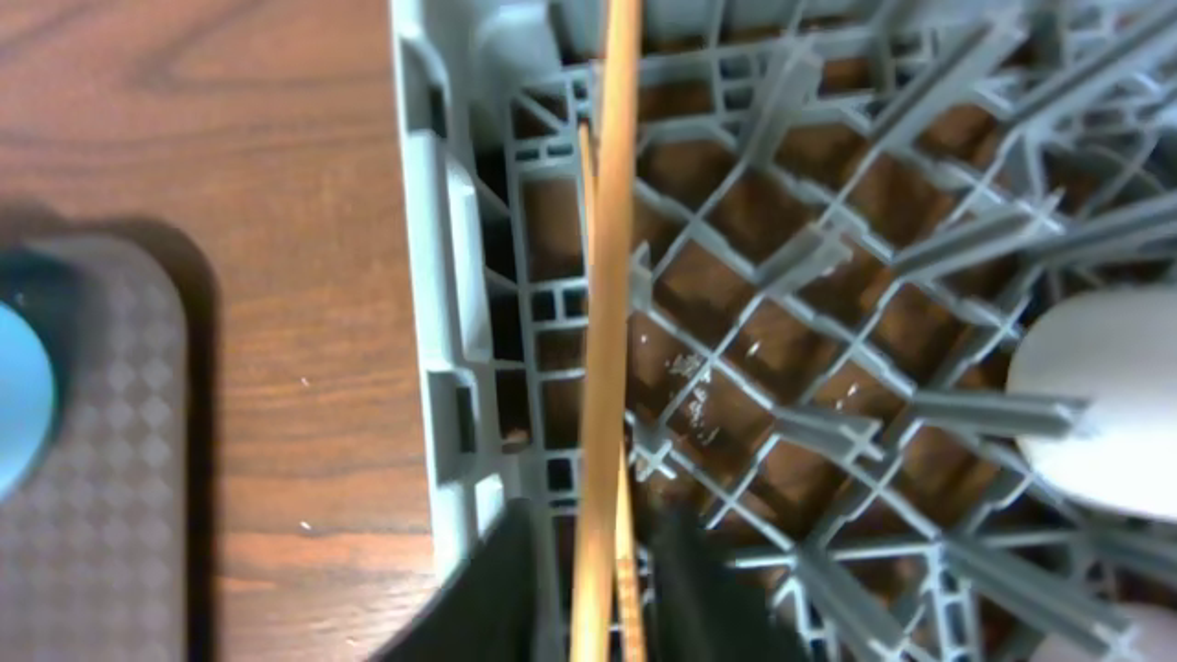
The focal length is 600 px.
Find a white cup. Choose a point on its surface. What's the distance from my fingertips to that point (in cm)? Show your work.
Where the fingertips would meet: at (582, 547), depth ≈ 9.5 cm
White cup: at (1104, 423), depth ≈ 16.8 cm
Forward = object depth - fingertip depth = 16.8 - 9.5 = 7.3 cm
Right of the fingertips ≈ 14.8 cm
Down from the fingertips ≈ -0.8 cm
Straight-line distance = sqrt(forward^2 + right^2 + down^2) = sqrt(7.3^2 + 14.8^2 + (-0.8)^2) = 16.5 cm
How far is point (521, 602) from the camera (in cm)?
7.3
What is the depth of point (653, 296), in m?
0.24
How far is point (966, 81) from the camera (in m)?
0.17
